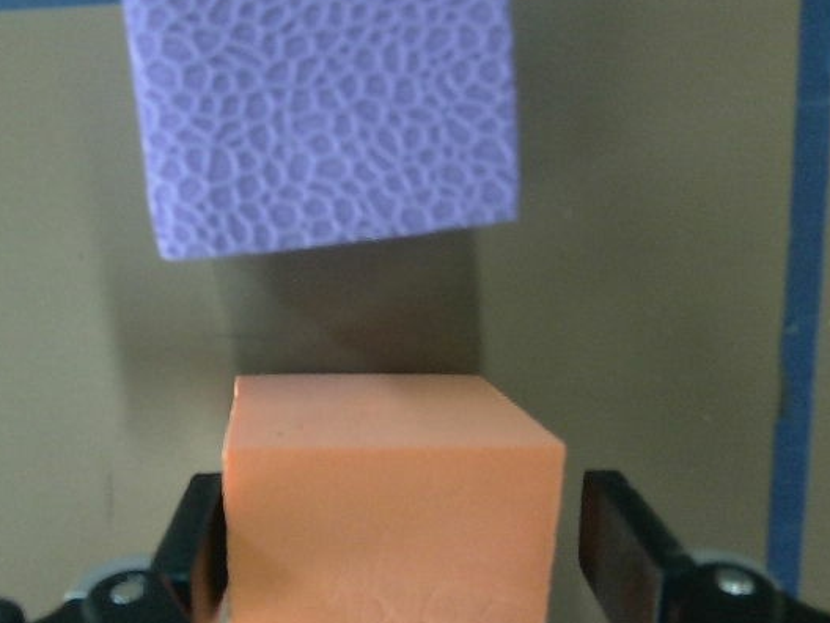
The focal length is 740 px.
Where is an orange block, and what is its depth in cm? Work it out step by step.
Position in the image: (392, 501)
Edges: (228, 541), (552, 541)
Apparent span = 552 - 228 = 324 px
Actual span ≈ 5.9 cm
Depth = focal length * actual span / apparent span = 740 * 5.9 / 324 = 13.5 cm
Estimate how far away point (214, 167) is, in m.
0.114
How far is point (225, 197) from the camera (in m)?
0.115
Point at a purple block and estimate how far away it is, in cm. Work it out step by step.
Position in the image: (326, 96)
Edges: (138, 107), (513, 87)
Apparent span = sqrt((513 - 138)^2 + (107 - 87)^2) = 376 px
Actual span ≈ 5.8 cm
Depth = focal length * actual span / apparent span = 740 * 5.8 / 376 = 11.4 cm
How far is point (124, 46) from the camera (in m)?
0.172
